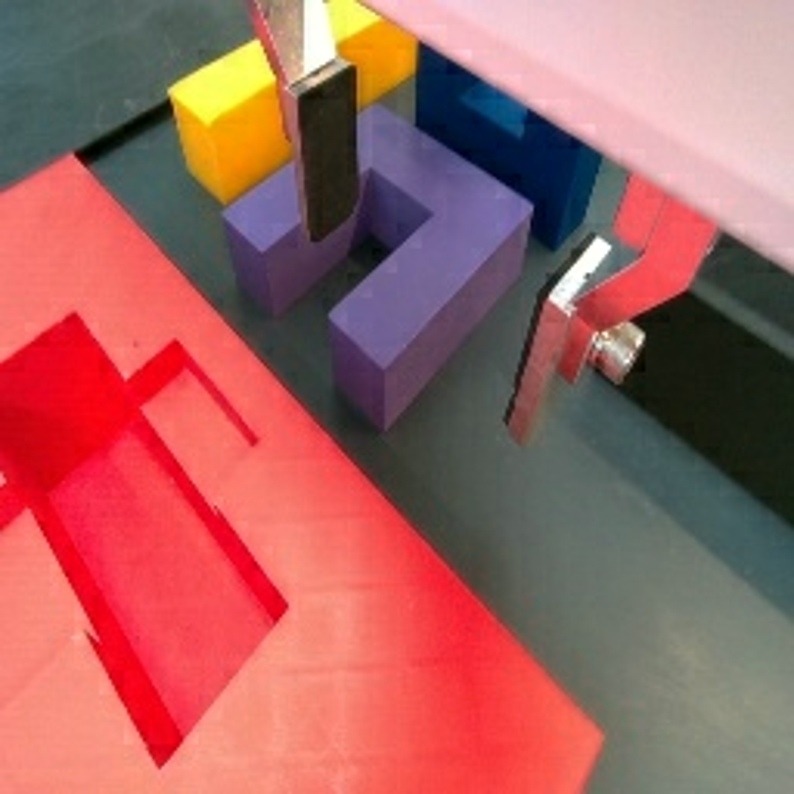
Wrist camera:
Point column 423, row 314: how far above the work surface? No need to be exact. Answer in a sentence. Point column 423, row 314 is 0.03 m above the work surface.
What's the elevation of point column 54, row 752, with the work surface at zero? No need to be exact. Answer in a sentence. Relative to the work surface, the height of point column 54, row 752 is 0.05 m.
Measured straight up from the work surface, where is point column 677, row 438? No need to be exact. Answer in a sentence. Point column 677, row 438 is 0.00 m above the work surface.
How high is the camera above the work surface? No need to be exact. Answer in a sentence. The lens's height over the work surface is 0.16 m.
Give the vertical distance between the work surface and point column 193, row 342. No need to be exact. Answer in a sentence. Point column 193, row 342 is 0.05 m above the work surface.
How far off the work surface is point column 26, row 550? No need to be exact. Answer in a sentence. Relative to the work surface, the height of point column 26, row 550 is 0.04 m.
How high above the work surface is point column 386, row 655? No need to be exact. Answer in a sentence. Measured up from the work surface, point column 386, row 655 is at 0.05 m.
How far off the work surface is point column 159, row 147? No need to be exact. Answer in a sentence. Measured up from the work surface, point column 159, row 147 is at 0.00 m.
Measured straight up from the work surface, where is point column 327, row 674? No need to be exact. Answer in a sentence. Point column 327, row 674 is 0.05 m above the work surface.
